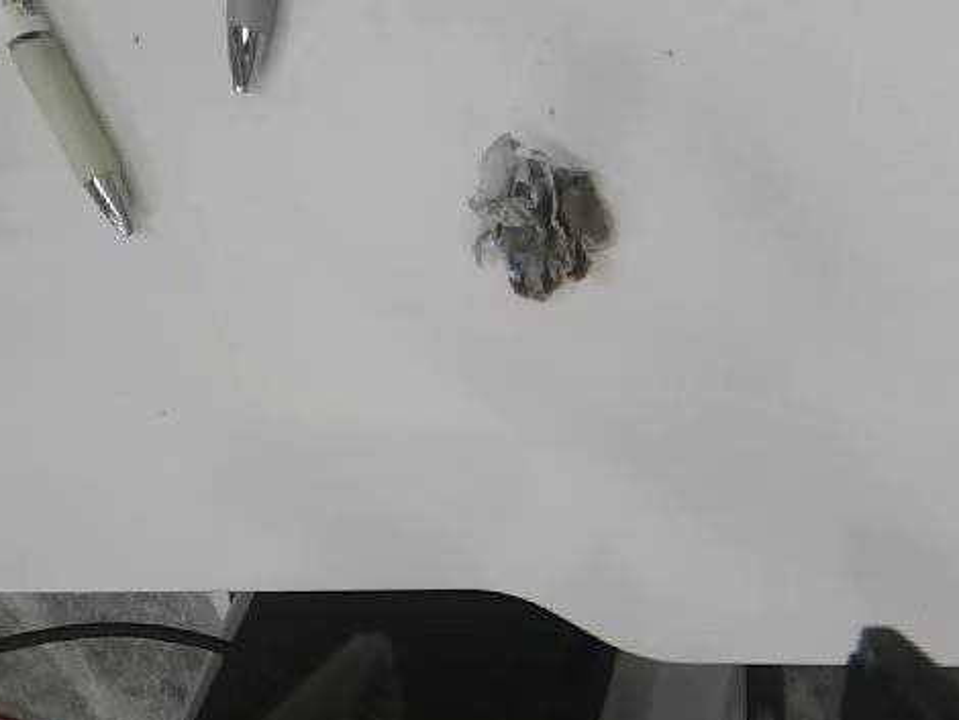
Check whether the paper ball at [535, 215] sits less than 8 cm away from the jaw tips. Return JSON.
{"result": false}

